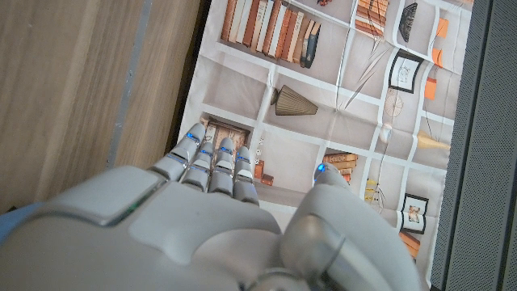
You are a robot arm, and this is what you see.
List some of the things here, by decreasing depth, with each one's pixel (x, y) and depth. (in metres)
- bookshelf print fabric sheet: [383, 78]; 0.544 m
- brown wooden panel: [170, 27]; 0.314 m
- brown wooden panel: [87, 137]; 0.182 m

